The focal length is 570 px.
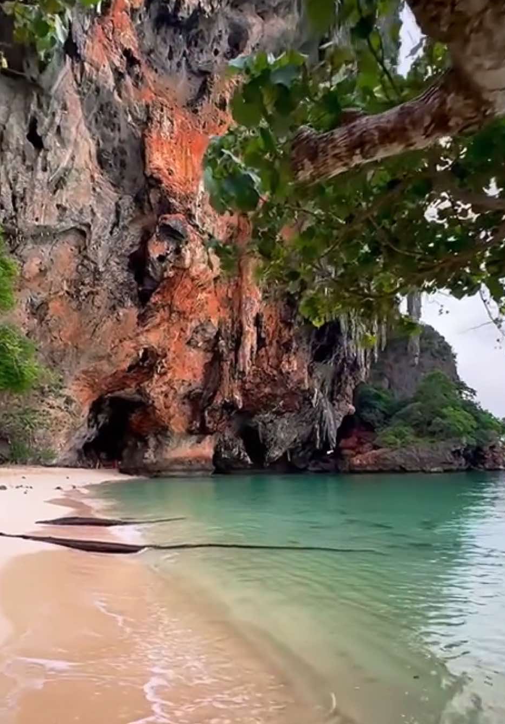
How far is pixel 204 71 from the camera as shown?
2133 centimetres

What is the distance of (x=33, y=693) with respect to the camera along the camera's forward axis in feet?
6.75

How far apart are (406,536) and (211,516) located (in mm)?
3026

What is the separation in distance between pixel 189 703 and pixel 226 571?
271 cm

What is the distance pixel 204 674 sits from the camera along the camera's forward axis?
2.45 metres

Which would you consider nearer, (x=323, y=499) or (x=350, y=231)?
(x=350, y=231)

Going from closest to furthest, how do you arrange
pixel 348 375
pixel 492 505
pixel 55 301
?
1. pixel 492 505
2. pixel 55 301
3. pixel 348 375

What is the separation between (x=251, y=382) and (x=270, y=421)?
10.8ft

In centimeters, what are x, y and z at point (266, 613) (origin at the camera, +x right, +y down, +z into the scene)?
(9, 161, 356)

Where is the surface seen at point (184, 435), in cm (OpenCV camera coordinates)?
(-281, 305, 2347)

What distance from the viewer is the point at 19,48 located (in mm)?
15134

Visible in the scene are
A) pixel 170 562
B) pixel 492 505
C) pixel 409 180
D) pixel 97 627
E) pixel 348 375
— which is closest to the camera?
pixel 409 180

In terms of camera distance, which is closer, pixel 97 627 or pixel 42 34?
pixel 42 34

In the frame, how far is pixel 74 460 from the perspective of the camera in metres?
21.6

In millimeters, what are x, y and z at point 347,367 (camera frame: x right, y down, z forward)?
(4515, 283, 27221)

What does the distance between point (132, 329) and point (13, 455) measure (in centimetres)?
589

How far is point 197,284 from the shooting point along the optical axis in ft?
68.4

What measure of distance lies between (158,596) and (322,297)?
2412mm

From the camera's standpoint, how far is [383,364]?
114ft

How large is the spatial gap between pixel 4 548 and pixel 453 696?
3936 mm

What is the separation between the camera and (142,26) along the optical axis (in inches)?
795

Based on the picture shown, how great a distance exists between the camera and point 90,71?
1839 cm

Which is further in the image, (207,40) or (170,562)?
(207,40)
